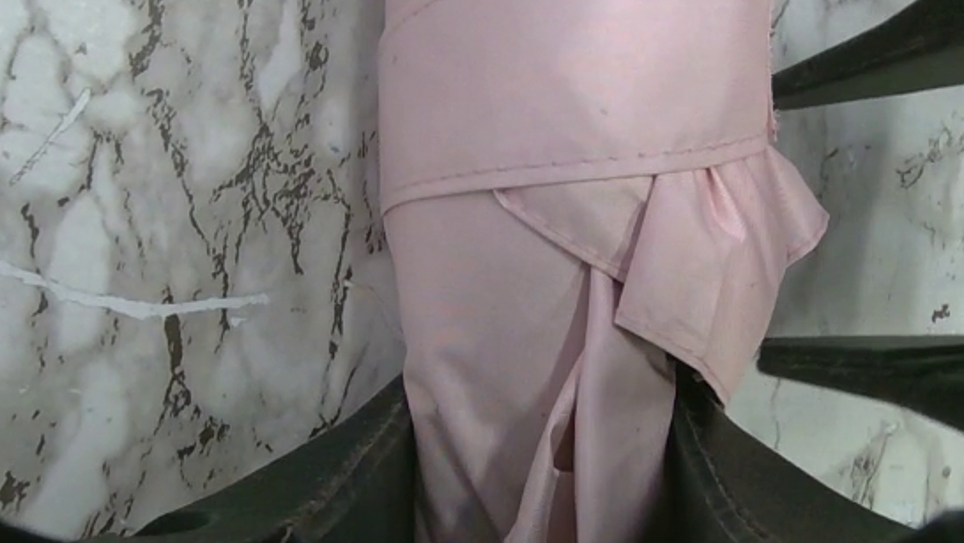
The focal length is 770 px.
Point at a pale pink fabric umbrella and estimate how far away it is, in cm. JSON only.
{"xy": [604, 211], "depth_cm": 10.1}
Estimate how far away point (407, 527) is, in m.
0.117
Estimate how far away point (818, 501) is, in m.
0.081
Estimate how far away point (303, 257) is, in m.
0.139
